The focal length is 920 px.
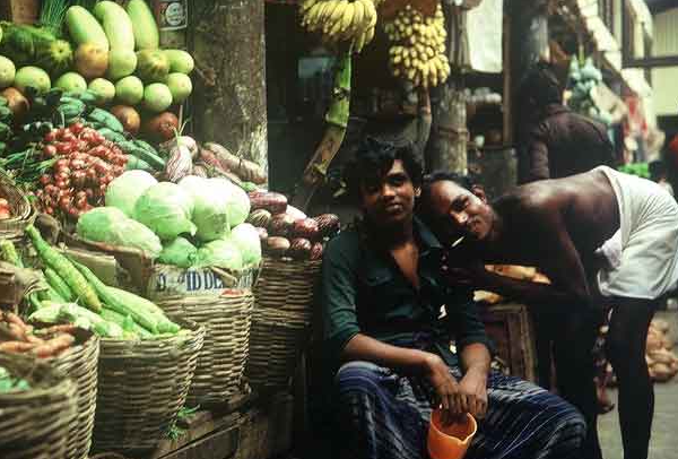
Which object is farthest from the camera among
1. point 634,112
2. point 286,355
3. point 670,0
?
point 634,112

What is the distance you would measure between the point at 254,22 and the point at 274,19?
6.73 feet

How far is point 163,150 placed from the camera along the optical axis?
4.74m

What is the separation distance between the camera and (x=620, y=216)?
4437mm

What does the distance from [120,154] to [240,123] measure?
0.98 metres

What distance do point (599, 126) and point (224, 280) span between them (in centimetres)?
361

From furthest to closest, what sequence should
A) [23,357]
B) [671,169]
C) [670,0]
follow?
1. [670,0]
2. [671,169]
3. [23,357]

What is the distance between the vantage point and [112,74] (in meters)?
4.83

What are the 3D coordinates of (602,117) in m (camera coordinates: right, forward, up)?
(4.07, 14.45, 1.74)

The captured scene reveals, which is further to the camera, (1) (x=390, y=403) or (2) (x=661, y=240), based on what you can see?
(2) (x=661, y=240)

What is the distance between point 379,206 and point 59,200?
135 centimetres

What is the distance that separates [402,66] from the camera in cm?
635

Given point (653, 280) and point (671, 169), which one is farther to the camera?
point (671, 169)

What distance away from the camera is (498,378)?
3.76m

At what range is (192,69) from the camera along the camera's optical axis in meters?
5.02

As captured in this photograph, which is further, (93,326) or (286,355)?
(286,355)

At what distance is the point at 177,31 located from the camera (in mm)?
5122

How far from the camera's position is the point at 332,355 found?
360cm

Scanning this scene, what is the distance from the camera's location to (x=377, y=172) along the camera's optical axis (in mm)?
3696

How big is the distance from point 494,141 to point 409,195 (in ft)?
21.9

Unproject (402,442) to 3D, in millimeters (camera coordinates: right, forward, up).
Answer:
(231, 3420, -776)

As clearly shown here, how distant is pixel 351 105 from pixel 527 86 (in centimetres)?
126

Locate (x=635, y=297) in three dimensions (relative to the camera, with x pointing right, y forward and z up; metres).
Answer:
(1.35, 4.31, -0.31)
